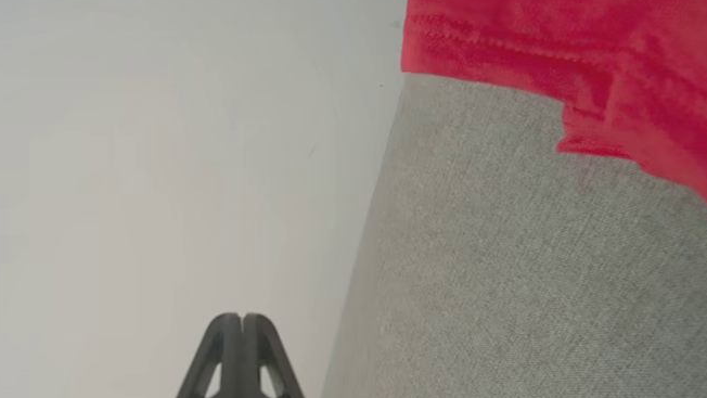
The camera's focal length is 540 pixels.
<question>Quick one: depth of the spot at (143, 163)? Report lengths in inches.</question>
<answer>Estimated at 20.6 in.</answer>
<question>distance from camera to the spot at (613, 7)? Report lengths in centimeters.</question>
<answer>I'd say 16.2 cm.</answer>
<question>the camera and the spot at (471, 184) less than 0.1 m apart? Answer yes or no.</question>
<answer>no</answer>
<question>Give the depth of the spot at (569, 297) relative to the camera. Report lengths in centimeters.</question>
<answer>The spot at (569, 297) sits about 20.8 cm away.</answer>
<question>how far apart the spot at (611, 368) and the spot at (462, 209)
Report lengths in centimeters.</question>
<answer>roughly 11.0 cm</answer>
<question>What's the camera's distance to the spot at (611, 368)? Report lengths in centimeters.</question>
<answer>That's 18.8 cm.</answer>
